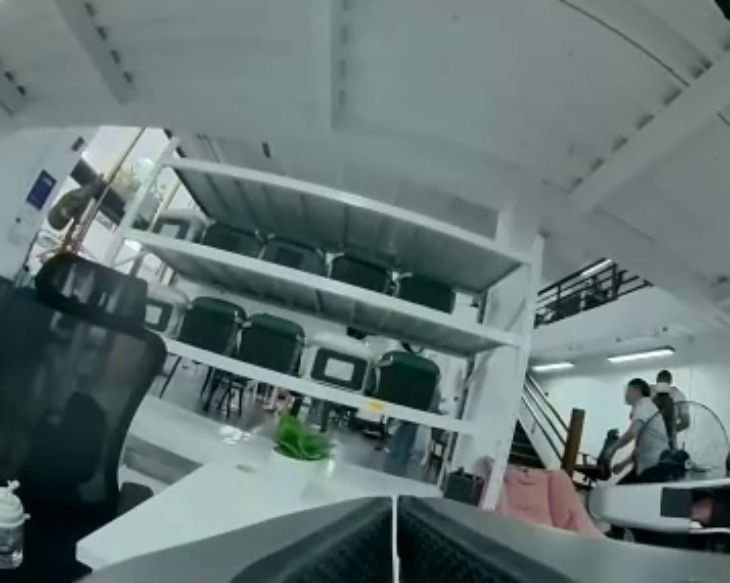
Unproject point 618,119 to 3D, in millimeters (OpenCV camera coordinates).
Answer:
(1566, -1176, 1529)

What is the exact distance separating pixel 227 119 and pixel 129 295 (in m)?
2.14

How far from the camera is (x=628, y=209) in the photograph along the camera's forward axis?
6.935 ft

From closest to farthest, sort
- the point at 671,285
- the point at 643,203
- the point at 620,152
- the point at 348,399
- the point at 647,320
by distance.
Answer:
the point at 348,399 → the point at 620,152 → the point at 643,203 → the point at 671,285 → the point at 647,320

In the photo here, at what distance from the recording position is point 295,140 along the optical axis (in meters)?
2.40

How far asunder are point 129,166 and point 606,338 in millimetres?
8616

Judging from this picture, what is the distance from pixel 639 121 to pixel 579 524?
8.210 ft

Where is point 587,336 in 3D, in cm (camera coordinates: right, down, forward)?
(387.3, 67.8, 456.7)

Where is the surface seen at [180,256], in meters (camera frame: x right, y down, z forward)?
(-0.932, -0.197, 1.489)

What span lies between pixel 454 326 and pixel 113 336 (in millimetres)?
1251

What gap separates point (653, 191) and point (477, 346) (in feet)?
6.54

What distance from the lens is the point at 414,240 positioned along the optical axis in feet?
5.44

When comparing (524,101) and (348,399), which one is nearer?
(348,399)

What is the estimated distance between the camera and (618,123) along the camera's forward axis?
61.20 inches

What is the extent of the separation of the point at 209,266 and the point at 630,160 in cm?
268.4

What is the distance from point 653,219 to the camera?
81.23 inches

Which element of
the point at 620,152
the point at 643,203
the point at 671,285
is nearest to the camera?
the point at 620,152

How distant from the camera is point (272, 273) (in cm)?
130.6

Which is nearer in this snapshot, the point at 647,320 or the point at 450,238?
the point at 450,238

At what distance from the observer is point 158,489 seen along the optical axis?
1.45 m

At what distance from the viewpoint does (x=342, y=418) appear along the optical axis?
19.383ft

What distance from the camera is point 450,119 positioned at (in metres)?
2.10

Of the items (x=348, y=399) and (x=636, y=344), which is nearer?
(x=348, y=399)
